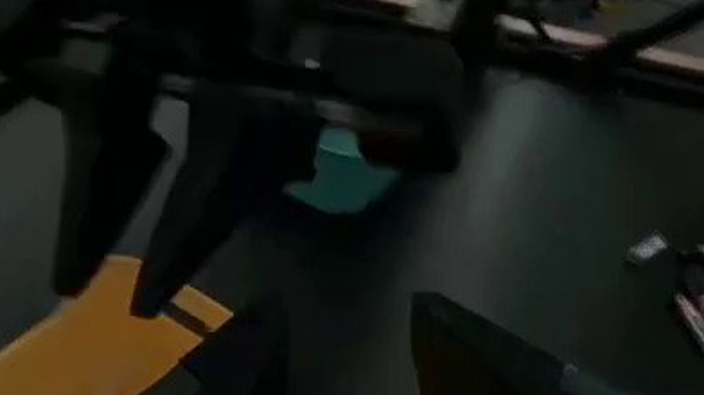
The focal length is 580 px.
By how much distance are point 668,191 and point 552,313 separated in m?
0.216

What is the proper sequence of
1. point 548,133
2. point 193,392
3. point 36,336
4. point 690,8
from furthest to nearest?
point 690,8 → point 548,133 → point 36,336 → point 193,392

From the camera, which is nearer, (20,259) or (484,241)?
(20,259)

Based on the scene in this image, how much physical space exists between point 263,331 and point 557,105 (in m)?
0.602

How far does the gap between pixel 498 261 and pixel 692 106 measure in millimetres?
408

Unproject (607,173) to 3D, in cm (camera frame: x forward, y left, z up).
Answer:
(52.7, -22.0, 2.0)

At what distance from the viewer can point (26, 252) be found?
341 millimetres

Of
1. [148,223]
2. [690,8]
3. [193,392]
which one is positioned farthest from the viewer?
[690,8]

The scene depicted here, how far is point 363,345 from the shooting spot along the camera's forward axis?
1.071 feet

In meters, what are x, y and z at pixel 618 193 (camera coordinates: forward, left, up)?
(0.504, -0.220, 0.003)

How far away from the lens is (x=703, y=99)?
697mm

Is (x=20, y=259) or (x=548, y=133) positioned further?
(x=548, y=133)

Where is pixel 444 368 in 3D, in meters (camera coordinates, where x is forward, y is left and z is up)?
(0.090, -0.014, -0.026)

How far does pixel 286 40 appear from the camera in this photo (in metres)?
0.201

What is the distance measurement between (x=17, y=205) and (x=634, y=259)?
1.418ft

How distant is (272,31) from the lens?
0.196 meters

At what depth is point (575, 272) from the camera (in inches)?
16.18

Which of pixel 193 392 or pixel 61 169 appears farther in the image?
pixel 61 169

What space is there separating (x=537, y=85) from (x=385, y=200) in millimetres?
308

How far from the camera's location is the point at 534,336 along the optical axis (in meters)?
0.354

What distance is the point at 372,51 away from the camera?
0.530 ft

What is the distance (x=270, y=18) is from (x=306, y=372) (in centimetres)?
18.9

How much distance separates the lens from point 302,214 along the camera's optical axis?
16.30 inches
